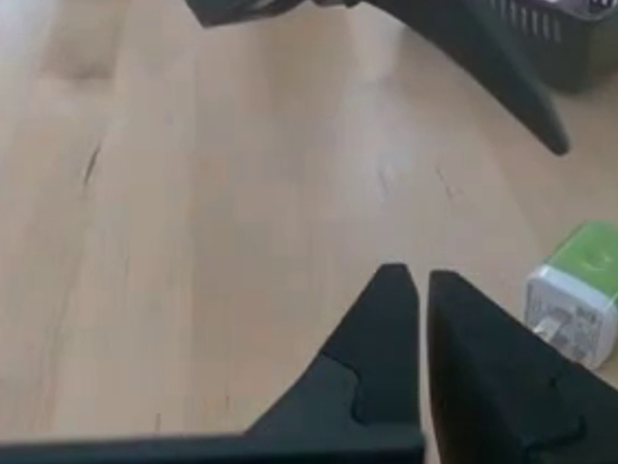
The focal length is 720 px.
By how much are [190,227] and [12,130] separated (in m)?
0.138

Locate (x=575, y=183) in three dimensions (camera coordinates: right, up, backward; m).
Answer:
(0.120, 0.022, -0.314)

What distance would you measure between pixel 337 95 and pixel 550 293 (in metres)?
0.187

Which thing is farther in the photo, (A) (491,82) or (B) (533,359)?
(A) (491,82)

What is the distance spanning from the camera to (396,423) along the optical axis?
0.062 metres

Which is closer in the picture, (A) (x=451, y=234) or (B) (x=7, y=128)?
(A) (x=451, y=234)

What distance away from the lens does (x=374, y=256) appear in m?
0.296

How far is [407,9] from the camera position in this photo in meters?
0.183

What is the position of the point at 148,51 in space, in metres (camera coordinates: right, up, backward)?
(-0.097, 0.110, -0.440)

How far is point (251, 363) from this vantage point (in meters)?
0.264

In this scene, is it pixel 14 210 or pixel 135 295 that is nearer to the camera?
pixel 135 295

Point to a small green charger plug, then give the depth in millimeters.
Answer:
(594, 286), 231 millimeters

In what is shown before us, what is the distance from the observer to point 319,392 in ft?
0.223

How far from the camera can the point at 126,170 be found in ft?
1.166

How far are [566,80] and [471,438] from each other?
309mm

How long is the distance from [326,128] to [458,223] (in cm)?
9.5

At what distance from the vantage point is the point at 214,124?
376 mm

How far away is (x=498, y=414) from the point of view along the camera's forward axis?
72mm
